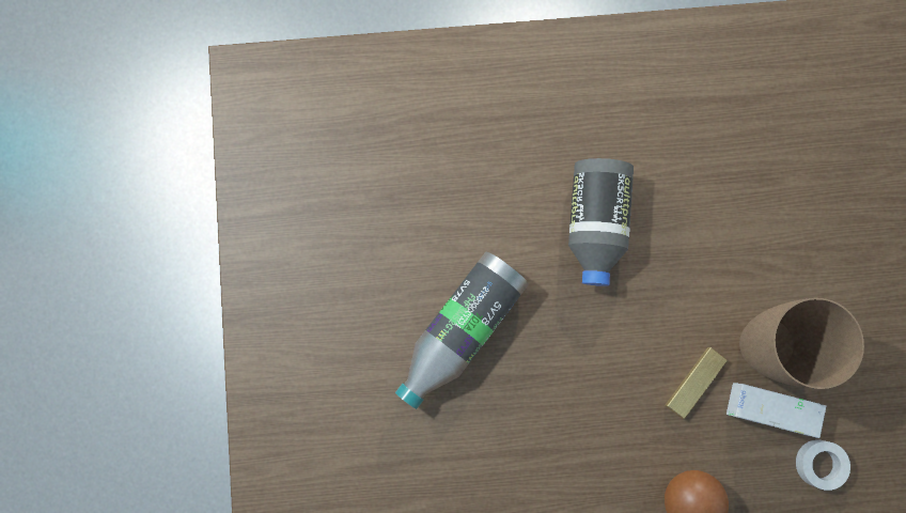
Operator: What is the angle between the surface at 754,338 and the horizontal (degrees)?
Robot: 86°
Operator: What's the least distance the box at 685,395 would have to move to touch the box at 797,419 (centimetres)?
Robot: 2.3 centimeters
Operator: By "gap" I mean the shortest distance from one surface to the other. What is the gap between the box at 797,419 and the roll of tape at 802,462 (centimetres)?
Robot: 0.7 centimeters
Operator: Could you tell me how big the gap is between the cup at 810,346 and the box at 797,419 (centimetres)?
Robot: 1.4 centimeters
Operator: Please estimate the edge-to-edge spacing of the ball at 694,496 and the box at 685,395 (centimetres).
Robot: 5.6 centimeters
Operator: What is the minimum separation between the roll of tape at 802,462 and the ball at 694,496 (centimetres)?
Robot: 9.6 centimeters
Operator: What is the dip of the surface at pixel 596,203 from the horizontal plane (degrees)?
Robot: 19°
